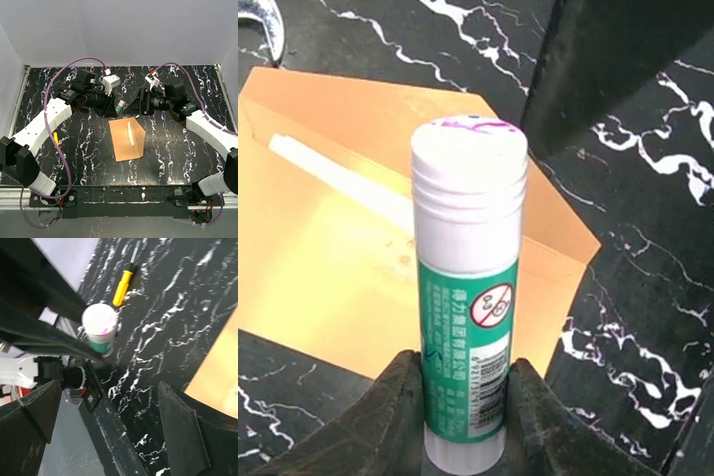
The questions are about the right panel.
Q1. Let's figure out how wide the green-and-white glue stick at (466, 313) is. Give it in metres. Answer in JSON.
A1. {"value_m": 0.018}

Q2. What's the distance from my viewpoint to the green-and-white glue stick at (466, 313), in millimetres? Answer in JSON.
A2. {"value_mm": 113}

